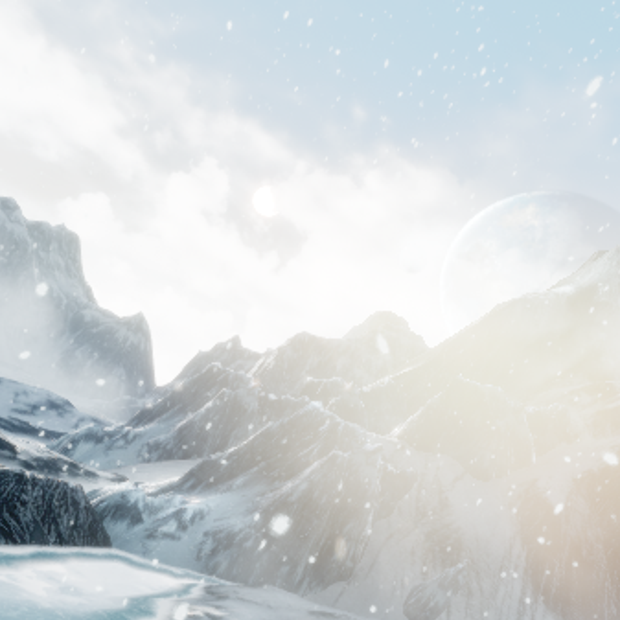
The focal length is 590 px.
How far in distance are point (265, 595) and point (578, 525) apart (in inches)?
490

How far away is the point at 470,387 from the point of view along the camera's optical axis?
2770 cm

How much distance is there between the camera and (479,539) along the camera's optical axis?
20132 mm

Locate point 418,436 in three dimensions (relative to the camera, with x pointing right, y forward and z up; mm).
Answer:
(5210, 26686, -6025)

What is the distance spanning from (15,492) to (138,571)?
356 centimetres

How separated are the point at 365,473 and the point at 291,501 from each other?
322 centimetres

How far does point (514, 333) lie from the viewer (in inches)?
1777

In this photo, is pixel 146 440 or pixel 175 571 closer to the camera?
pixel 175 571

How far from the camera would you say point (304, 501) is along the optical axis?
19.4 meters

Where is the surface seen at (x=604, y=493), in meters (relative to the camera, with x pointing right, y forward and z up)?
(12.04, 22.07, -7.63)

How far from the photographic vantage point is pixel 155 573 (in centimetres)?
1617

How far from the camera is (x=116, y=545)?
16.7m

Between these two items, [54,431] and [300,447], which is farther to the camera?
[54,431]

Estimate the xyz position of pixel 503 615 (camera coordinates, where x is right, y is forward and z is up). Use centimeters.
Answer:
(605, 1729, -955)

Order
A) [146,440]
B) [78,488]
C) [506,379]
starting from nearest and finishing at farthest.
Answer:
[78,488]
[146,440]
[506,379]

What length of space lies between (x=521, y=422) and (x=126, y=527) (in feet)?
57.0

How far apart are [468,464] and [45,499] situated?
16.4 metres

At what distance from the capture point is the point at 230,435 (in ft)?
109

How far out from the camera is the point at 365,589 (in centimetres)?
1831

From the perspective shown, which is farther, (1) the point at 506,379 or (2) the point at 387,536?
(1) the point at 506,379

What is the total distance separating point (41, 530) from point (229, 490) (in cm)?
677

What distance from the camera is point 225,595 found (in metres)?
14.8

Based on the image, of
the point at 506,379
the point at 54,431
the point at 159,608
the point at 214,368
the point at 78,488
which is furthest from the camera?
the point at 54,431
